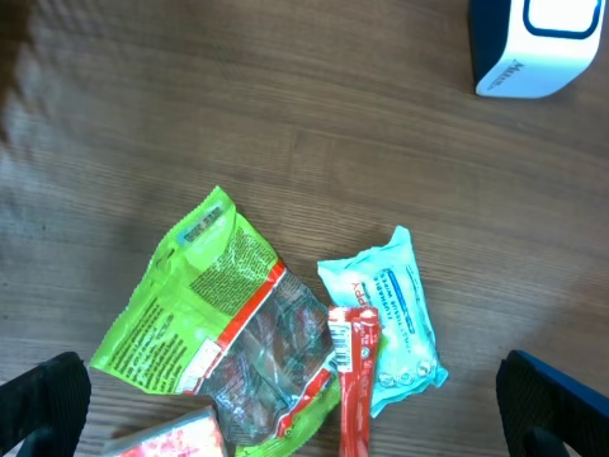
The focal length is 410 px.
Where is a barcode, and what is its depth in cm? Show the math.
Position in the image: (340, 328)
Edges: (339, 322), (341, 370)
Apparent size = √((341 − 339)² + (370 − 322)²) = 48 px
Actual size ≈ 3.4 cm
Depth = focal length × actual size ÷ apparent size = 410 × 3.4 ÷ 48 = 29.0 cm
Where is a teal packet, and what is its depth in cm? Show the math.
Position in the image: (372, 279)
Edges: (363, 252), (416, 392)
Apparent size = √((416 − 363)² + (392 − 252)²) = 150 px
Actual size ≈ 11.0 cm
Depth = focal length × actual size ÷ apparent size = 410 × 11.0 ÷ 150 = 30.1 cm
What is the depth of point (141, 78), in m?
0.318
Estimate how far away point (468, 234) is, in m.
0.358
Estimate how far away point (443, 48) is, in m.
0.378
